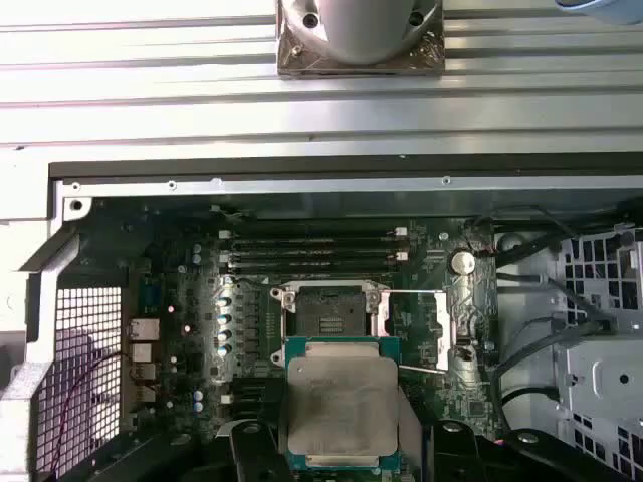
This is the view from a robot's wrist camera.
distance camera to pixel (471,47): 381 mm
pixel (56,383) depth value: 233 mm
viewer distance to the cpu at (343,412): 156 mm
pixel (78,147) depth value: 382 mm
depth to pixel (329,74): 381 mm
